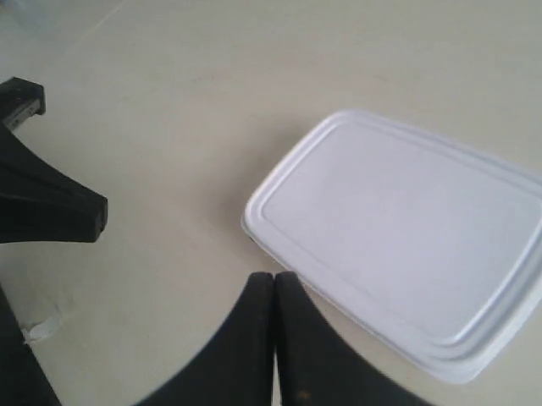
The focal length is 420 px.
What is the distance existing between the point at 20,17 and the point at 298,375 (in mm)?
1225

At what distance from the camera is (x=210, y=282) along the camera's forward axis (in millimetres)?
379

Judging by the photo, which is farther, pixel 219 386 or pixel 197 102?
pixel 197 102

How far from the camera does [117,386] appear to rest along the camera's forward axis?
357mm

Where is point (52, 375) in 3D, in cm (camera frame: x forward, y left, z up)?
(39.0, 20.1, -17.5)

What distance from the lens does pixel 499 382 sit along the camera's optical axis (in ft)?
0.840

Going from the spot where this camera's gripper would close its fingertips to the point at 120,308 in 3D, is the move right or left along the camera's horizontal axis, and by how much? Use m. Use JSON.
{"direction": "left", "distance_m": 0.144}

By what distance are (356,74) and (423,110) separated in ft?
0.318

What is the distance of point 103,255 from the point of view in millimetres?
452

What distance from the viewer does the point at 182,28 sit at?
2.255ft

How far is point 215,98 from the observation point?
54.1 centimetres

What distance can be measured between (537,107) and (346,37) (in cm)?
23.6

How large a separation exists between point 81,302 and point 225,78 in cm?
32.3

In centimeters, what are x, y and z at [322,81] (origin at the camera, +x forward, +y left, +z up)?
(48.3, -6.1, 12.2)

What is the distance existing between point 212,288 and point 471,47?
0.354 m

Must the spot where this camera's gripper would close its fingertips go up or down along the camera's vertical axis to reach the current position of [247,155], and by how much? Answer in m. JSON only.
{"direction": "up", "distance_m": 0.069}

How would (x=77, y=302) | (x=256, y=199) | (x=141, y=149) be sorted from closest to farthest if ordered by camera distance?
(x=256, y=199), (x=77, y=302), (x=141, y=149)

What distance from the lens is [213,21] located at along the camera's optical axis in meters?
0.664

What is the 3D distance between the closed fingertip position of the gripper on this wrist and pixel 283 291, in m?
0.020

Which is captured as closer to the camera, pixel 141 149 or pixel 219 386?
pixel 219 386

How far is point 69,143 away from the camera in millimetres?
607

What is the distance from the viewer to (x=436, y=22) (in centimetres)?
47.5

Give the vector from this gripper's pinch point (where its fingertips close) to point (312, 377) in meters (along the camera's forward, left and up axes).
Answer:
(-0.052, -0.005, 0.003)

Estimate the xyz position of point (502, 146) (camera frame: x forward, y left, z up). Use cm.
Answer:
(35.0, -19.4, 3.3)

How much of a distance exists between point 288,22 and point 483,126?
32.3 centimetres

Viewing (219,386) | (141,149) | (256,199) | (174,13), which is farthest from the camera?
(174,13)
